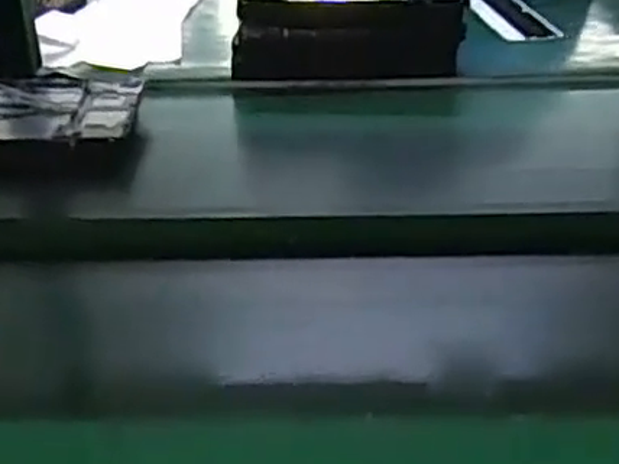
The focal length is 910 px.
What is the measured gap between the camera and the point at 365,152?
3.365ft

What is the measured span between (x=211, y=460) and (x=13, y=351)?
645 millimetres

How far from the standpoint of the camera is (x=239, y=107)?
996mm

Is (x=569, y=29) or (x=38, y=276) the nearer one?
(x=38, y=276)

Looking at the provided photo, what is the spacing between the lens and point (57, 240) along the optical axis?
1109 millimetres

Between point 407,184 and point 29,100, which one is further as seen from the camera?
point 407,184

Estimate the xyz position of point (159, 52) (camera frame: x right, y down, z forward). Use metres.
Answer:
(-0.178, -0.214, 1.085)

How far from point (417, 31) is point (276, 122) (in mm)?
181

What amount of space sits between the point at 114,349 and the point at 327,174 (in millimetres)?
373

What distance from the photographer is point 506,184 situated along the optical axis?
1.08 metres

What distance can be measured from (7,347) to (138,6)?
0.47 metres

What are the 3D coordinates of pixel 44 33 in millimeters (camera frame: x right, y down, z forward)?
(-315, -235, 1084)

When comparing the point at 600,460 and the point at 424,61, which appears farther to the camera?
the point at 424,61

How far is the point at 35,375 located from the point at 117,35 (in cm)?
43.2

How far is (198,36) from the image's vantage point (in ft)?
3.69

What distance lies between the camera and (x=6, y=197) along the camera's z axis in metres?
1.05

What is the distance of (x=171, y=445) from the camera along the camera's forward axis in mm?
568

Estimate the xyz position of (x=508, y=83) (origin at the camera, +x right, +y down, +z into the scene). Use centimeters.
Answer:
(22.0, -16.4, 100.5)

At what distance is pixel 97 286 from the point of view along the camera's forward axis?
1.15 meters

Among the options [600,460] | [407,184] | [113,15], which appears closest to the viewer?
[600,460]

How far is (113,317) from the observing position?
116.8cm

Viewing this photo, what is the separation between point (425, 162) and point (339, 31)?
0.18m

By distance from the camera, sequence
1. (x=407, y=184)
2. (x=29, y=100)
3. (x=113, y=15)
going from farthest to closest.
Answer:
(x=113, y=15) > (x=407, y=184) > (x=29, y=100)
